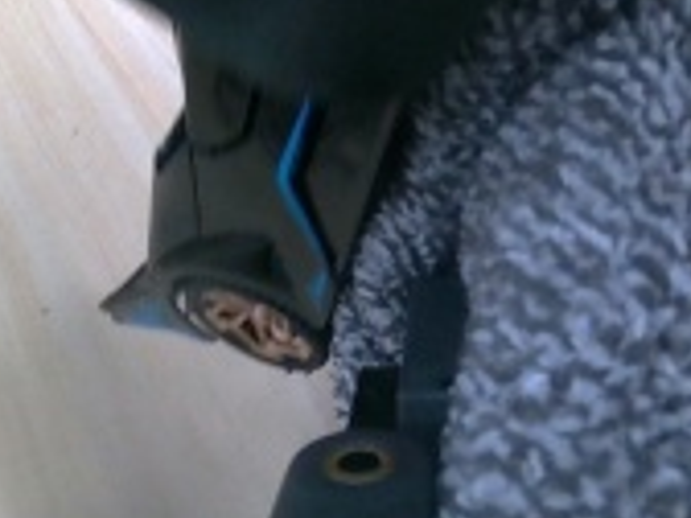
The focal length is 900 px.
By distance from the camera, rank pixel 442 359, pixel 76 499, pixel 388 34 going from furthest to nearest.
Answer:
pixel 76 499
pixel 442 359
pixel 388 34

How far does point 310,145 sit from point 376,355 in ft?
0.081

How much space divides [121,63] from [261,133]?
0.185m

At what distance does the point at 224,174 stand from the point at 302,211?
0.035 feet

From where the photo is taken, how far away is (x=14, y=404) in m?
0.215

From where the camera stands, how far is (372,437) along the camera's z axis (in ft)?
0.254

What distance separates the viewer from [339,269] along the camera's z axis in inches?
3.56

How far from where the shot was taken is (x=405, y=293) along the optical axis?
0.091 m

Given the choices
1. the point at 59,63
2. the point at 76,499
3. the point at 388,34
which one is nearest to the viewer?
the point at 388,34

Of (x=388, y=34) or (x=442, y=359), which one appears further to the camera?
(x=442, y=359)

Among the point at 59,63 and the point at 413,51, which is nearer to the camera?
the point at 413,51

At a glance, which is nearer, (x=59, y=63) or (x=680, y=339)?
(x=680, y=339)

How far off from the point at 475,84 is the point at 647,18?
0.016 metres

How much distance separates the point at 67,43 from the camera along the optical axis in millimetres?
277

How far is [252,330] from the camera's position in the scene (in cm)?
11.7

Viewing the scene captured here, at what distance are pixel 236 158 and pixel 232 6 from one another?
0.042 m

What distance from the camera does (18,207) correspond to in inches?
9.74

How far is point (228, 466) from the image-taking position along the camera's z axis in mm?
189

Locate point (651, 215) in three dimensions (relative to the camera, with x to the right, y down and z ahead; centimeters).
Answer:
(2.5, -0.3, 6.9)

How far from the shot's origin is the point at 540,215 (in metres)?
0.072

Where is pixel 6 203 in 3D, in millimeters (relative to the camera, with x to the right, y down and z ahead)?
(-87, -15, 250)

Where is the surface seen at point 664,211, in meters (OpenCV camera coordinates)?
(0.026, -0.004, 0.069)
